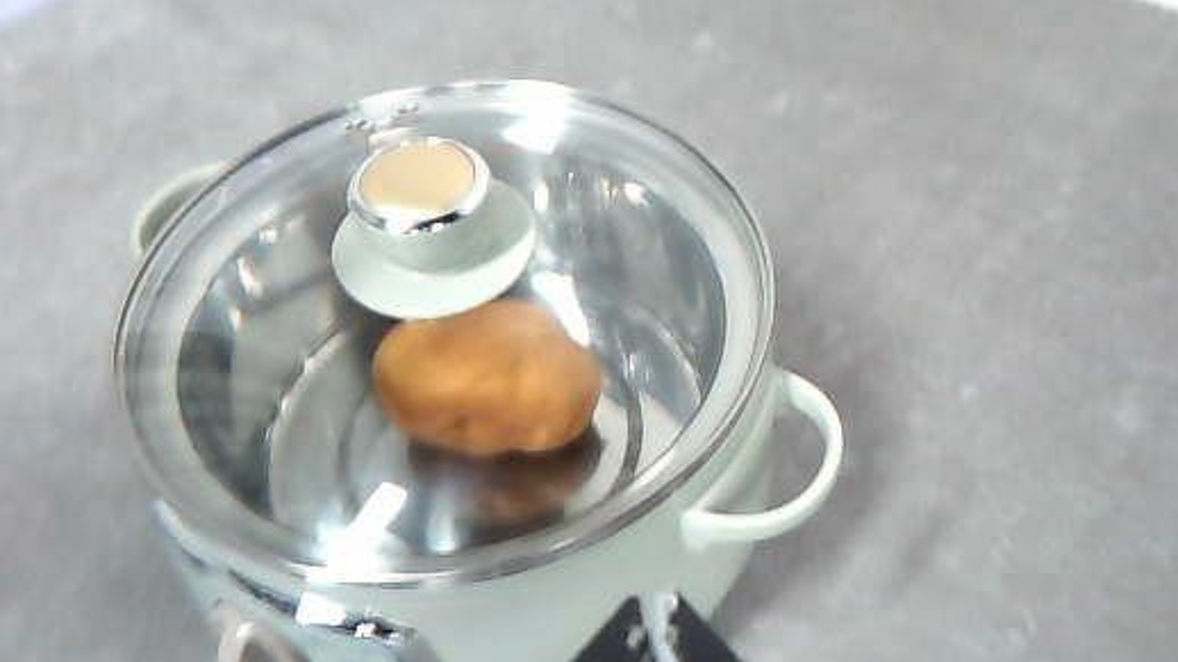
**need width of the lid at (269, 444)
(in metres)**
~0.236 metres.

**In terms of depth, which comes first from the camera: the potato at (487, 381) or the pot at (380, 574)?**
The pot.

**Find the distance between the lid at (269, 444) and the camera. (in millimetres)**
~446 millimetres.

